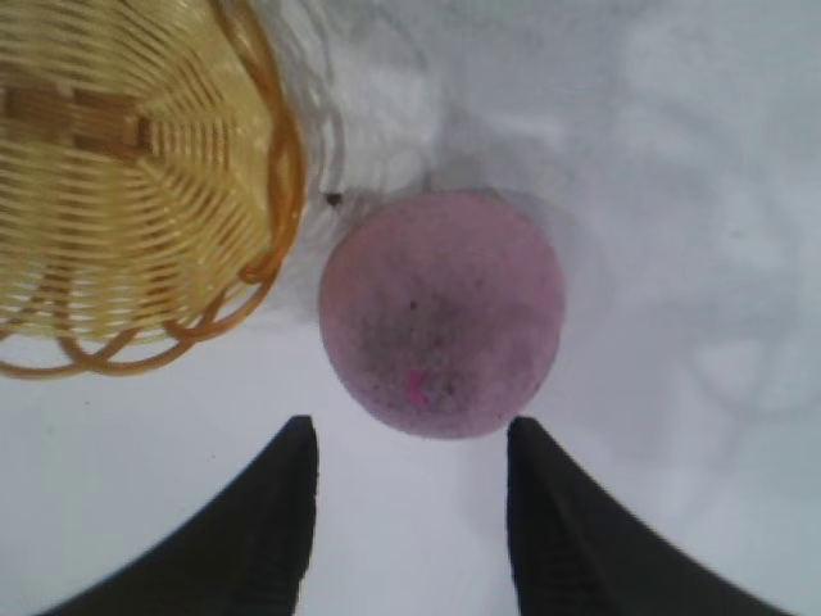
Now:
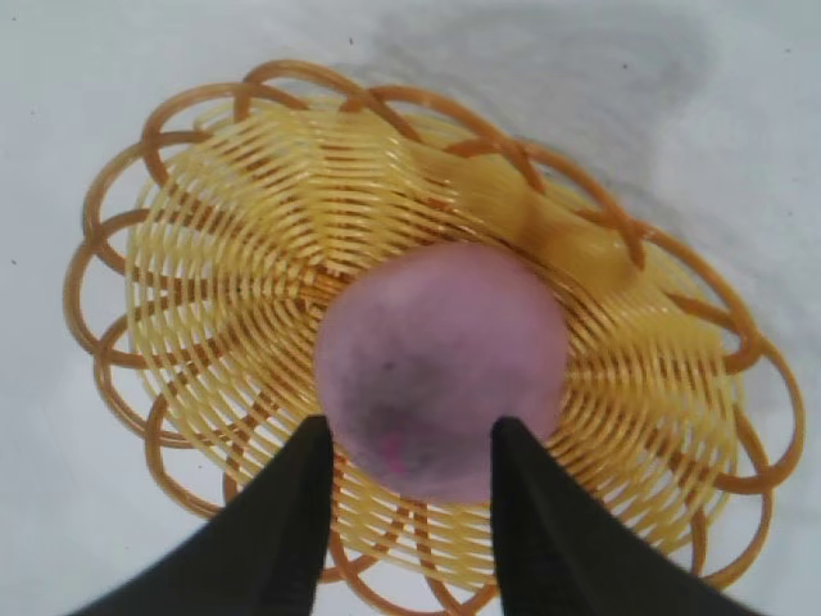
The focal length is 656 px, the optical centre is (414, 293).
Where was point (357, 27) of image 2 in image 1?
out of view
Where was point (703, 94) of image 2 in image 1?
out of view
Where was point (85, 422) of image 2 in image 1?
out of view
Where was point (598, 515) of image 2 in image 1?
on the gripper
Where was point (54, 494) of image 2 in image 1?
out of view
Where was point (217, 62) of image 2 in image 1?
out of view
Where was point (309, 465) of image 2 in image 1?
on the gripper
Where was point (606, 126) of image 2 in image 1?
out of view
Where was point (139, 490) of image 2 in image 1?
out of view
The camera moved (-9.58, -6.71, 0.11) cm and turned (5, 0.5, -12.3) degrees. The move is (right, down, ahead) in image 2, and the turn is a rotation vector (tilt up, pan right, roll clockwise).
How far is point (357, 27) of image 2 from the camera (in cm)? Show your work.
In image 1: out of view, so can't triangulate
Estimated depth ≈ 17.1 cm
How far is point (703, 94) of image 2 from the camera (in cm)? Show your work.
In image 1: out of view, so can't triangulate
Estimated depth ≈ 15.9 cm
